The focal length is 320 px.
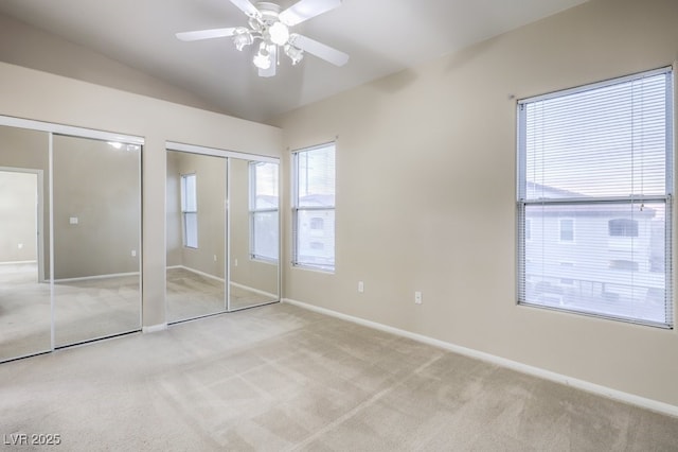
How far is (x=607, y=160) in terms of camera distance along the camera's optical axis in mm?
2391

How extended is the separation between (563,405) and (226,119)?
4537 millimetres

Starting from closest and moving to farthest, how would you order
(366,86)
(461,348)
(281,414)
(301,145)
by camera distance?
1. (281,414)
2. (461,348)
3. (366,86)
4. (301,145)

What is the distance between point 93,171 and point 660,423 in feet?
16.9

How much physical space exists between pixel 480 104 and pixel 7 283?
4748 millimetres

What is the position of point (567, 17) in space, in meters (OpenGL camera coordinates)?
(1.76, 1.61, -2.48)

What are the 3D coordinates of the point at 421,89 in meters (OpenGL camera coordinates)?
(0.86, 1.42, -3.36)

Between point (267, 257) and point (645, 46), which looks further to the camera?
point (267, 257)

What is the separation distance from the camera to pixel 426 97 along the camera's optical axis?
3314 millimetres

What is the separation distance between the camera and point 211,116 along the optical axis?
4.13m

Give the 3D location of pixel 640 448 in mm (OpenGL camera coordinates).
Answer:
(1711, -1260, -1823)

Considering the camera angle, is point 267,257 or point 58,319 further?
point 267,257

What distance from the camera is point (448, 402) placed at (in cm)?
226

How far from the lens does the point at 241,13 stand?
9.84ft

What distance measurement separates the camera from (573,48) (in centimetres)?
246

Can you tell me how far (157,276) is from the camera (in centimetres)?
369

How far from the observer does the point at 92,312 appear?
3.57 meters

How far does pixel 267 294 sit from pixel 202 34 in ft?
11.7

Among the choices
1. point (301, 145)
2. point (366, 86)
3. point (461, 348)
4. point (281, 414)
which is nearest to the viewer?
point (281, 414)

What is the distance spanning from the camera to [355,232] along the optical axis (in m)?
4.00

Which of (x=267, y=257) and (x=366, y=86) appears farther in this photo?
(x=267, y=257)

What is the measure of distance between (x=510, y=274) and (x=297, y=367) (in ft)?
6.62

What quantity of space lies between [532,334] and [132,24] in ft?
16.2
